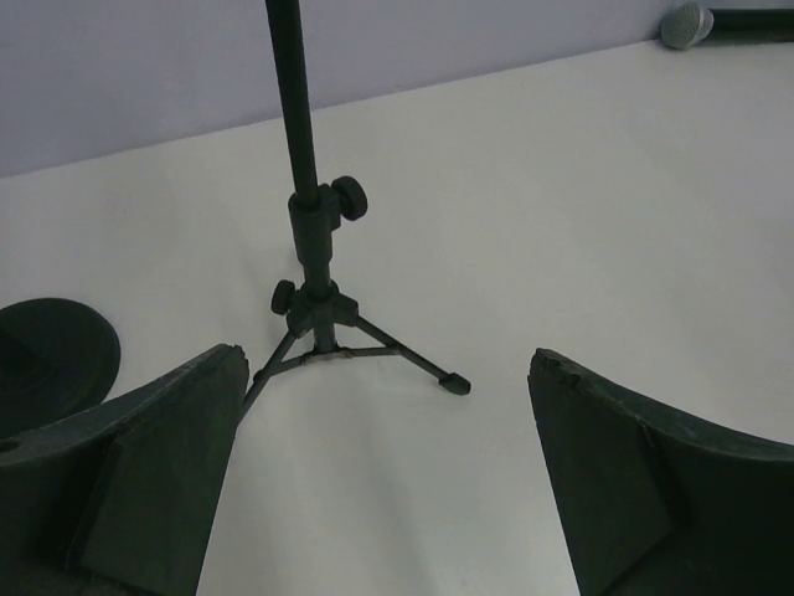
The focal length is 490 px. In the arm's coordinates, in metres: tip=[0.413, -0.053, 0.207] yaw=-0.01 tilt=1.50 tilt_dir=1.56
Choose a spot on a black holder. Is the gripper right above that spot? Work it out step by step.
Black holder: at (315, 307)
Going straight down, the gripper lands at: (379, 506)
Offset right in the picture ≈ -0.039 m
Offset up in the picture ≈ 0.087 m
Picture right, in the arm's axes = (cos(yaw), sin(yaw)) = (cos(-0.01), sin(-0.01)) = (1.000, -0.010)
Picture up, in the arm's axes = (-sin(yaw), cos(yaw)) = (0.010, 1.000)
Move = offset right * picture right + offset up * picture up = -0.039 * (1.000, -0.010) + 0.087 * (0.010, 1.000) = (-0.038, 0.087) m
New position = tip + move = (0.413, -0.053) + (-0.038, 0.087) = (0.375, 0.034) m
Length of the move = sqrt((-0.038)^2 + 0.087^2) = 0.095 m
Lined up (within 0.02 m)? 0.095 >= 0.02, so no
